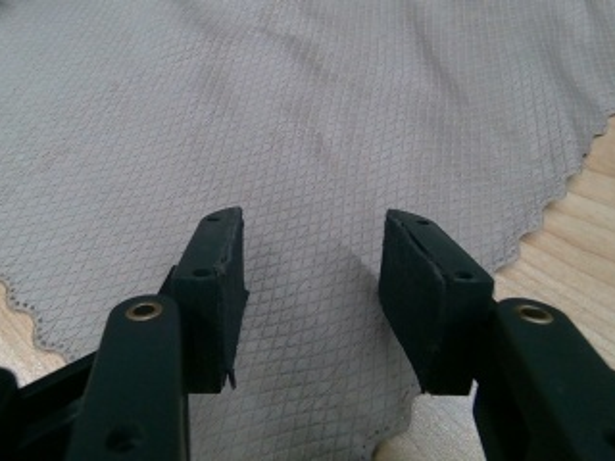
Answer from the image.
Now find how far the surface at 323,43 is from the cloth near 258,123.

5.0 centimeters

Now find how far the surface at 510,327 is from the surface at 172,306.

5.2 centimeters

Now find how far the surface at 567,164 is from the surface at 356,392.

10.1 centimeters

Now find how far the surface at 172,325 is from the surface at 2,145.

11.1 centimeters

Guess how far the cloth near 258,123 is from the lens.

13.9 centimeters

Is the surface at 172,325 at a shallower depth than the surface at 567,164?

Yep

